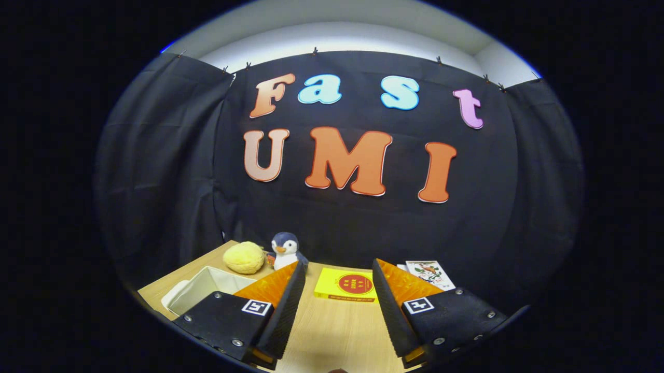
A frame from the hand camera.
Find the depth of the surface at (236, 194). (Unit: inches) 43.1
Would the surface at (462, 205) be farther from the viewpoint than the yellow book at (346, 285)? yes
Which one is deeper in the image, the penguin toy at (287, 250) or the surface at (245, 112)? surface at (245, 112)
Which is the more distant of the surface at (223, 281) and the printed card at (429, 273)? printed card at (429, 273)
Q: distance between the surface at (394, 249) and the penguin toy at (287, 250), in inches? 21.7
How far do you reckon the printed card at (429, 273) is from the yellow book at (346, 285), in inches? 14.2
